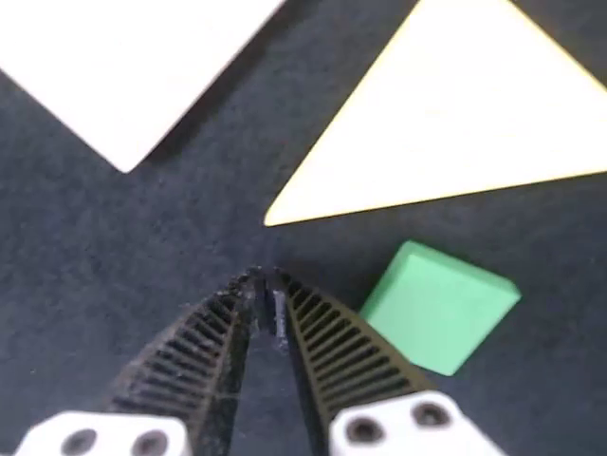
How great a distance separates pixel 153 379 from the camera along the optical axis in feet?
0.285

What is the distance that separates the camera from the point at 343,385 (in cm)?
8.5

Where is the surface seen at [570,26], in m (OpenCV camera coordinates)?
(0.063, -0.045, 0.099)

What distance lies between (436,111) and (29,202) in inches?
4.52

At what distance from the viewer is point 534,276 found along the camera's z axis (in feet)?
0.435

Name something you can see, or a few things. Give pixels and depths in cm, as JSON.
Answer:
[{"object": "green square", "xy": [438, 306], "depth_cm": 12.4}, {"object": "pale yellow triangle", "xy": [455, 114], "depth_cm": 10.6}]

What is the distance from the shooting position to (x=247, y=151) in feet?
0.379

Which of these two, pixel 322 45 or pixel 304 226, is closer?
pixel 322 45

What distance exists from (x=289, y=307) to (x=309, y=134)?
46mm

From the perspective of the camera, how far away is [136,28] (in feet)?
0.326

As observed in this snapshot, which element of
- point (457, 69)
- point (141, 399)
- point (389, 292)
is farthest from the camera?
point (389, 292)

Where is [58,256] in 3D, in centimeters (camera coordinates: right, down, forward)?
(-7.4, 1.1, 13.3)

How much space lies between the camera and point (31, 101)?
11.1 cm

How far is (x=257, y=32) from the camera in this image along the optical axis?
0.101 meters

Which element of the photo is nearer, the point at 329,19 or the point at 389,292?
the point at 329,19

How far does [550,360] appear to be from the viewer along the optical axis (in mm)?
149

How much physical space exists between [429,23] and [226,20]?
4.6cm
